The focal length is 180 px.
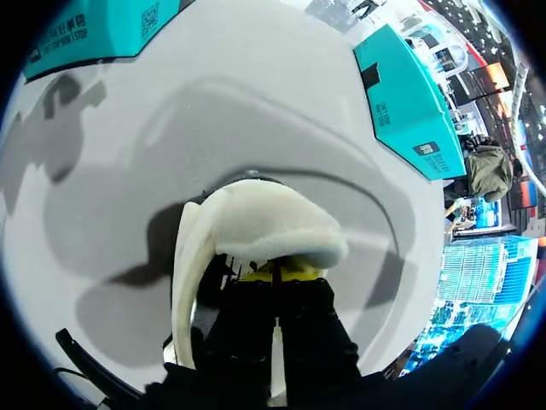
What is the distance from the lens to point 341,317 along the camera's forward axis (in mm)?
206

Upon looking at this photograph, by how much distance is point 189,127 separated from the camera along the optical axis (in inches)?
5.96

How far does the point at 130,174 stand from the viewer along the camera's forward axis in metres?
0.122

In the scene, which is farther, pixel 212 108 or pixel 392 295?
pixel 392 295

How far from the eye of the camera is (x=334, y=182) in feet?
0.727

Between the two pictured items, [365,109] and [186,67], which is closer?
[186,67]

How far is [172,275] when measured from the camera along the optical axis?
0.425ft

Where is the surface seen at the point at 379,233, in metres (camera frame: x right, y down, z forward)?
(0.166, 0.060, 0.256)

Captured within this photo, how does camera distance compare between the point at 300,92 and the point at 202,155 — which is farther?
the point at 300,92

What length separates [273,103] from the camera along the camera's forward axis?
19.6cm

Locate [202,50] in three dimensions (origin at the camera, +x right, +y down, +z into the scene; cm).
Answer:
(-9.6, -18.7, 16.2)

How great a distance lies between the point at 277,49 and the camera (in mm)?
214

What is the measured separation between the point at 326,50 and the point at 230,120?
0.283 metres

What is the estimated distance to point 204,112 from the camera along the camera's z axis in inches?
6.27

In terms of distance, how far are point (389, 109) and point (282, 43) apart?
0.218 m

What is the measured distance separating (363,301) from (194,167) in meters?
0.296

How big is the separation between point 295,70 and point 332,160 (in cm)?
14.7

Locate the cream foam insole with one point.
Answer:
[273,227]
